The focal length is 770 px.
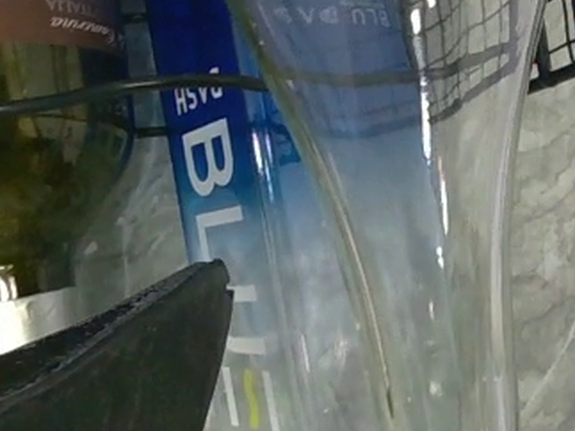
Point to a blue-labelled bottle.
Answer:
[234, 259]

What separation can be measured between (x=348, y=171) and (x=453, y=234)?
0.079 feet

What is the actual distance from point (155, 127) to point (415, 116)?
0.529 ft

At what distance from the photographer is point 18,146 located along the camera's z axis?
0.710ft

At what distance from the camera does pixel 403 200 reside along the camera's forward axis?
15.0 cm

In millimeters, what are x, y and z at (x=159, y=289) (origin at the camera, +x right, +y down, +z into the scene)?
(-20, 12, 132)

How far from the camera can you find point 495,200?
0.149 m

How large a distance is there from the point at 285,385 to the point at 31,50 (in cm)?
11.1

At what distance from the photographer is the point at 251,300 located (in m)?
0.230

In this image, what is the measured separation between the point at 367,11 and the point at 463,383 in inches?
2.98

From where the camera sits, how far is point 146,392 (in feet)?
0.393

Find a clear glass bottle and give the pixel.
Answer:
[419,29]

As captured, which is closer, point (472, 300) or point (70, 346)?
point (70, 346)

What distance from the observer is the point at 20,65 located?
0.694 feet

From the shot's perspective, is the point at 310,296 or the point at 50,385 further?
the point at 310,296

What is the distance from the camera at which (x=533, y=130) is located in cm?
32.7

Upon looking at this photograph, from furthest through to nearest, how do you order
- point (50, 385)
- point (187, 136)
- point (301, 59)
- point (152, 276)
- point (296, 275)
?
point (152, 276) → point (187, 136) → point (296, 275) → point (301, 59) → point (50, 385)

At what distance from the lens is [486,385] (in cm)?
15.3

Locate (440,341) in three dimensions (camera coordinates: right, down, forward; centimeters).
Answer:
(3.1, 2.5, 15.3)
